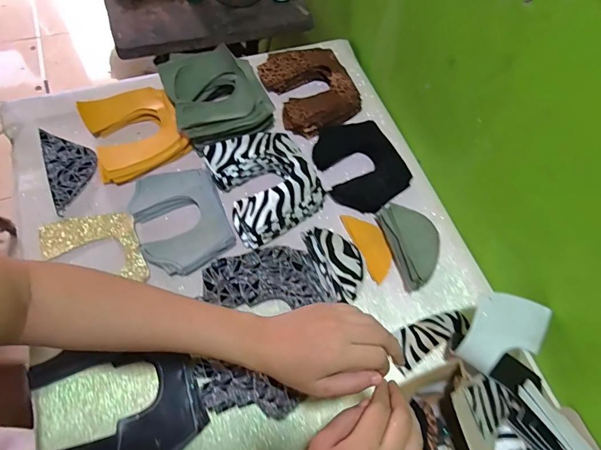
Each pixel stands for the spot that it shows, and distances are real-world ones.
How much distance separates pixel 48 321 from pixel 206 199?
30.6cm

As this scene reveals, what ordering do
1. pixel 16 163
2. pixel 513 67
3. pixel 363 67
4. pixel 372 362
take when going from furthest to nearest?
1. pixel 363 67
2. pixel 16 163
3. pixel 513 67
4. pixel 372 362

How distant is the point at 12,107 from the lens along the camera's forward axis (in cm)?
64.4

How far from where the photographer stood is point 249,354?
1.115 ft

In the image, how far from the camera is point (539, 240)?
1.593 ft

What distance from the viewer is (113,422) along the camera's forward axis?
0.460m

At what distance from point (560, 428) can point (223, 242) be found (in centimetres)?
45.7

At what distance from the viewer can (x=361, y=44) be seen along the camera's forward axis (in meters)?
0.756

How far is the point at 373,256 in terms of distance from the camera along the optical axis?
0.585 metres

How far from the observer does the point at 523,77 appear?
0.438 metres

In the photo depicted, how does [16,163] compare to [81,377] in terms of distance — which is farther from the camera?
[16,163]

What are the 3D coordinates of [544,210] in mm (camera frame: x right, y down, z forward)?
(287, -17, 472)

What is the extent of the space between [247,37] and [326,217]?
428mm

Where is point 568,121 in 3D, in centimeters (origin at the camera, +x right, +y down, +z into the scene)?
(27.9, -10.8, 42.0)

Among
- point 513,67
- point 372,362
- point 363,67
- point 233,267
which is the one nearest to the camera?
point 372,362

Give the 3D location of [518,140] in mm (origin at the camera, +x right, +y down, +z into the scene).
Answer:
(257, -99, 473)

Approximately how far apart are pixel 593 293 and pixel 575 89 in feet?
0.754

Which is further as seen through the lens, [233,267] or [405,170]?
[405,170]

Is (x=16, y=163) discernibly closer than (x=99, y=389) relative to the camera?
No

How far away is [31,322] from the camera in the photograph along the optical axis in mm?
310

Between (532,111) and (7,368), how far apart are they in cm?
137.7

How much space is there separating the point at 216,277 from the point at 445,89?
410 millimetres

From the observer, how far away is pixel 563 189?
0.448 m
